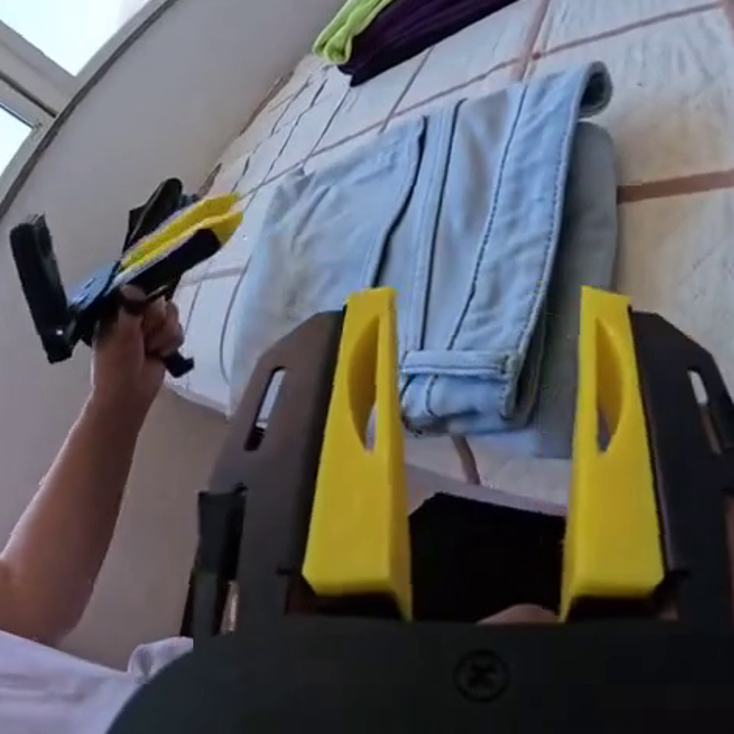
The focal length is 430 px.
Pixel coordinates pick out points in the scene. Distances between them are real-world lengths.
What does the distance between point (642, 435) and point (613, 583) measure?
28 millimetres

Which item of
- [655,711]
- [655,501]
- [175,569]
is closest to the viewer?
[655,711]

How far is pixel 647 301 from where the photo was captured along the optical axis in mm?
152

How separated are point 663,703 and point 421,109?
1.428 ft

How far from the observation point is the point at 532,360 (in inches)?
6.43

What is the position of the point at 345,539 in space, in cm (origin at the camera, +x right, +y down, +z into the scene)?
(-0.4, 2.7, 6.8)

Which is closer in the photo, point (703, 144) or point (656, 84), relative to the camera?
point (703, 144)

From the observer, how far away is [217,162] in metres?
1.141

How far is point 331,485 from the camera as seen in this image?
7.5 cm

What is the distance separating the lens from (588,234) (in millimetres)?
167

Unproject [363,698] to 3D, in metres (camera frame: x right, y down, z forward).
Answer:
(-0.003, 0.040, 0.045)

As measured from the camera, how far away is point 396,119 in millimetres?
398

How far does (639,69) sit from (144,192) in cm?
121.6

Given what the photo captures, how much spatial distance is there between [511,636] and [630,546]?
2.5cm

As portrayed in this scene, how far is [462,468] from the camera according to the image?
0.254 m

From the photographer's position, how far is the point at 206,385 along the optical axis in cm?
49.7

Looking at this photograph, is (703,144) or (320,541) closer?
(320,541)

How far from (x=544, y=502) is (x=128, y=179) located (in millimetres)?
1265

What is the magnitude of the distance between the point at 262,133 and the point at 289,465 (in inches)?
38.93

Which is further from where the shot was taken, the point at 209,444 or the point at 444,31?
the point at 209,444

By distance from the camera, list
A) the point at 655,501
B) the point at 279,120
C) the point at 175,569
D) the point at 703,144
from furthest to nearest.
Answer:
the point at 175,569
the point at 279,120
the point at 703,144
the point at 655,501

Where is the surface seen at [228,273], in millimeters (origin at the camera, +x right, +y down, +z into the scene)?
(-182, -117, 557)

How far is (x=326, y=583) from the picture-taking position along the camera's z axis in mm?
64
